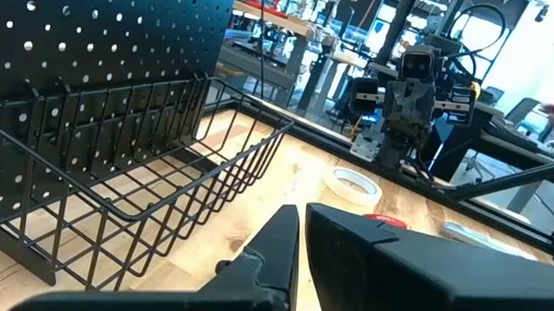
1. Pick the farther one: the surface at 9,110 or the surface at 195,283.
The surface at 195,283
2. How far away does the white tape roll at 353,184 sit from the point where this was shot in millimeters?
~605 mm
3. Looking at this photo, is the surface at 530,50 farther from the camera than the surface at 447,232? Reply YES or NO.
YES
4. What depth does the camera see the surface at 323,176 at in millimeters?
~609 mm
5. Camera-to-surface at 205,156 range in millimeters?
~512 mm
6. In this picture, how far from the camera is the surface at 15,182 in millimeters?
~269 mm
7. Kindly provide the distance between the surface at 15,182 and the white tape roll at 353,184. (Unit: millimeters)
~474 mm
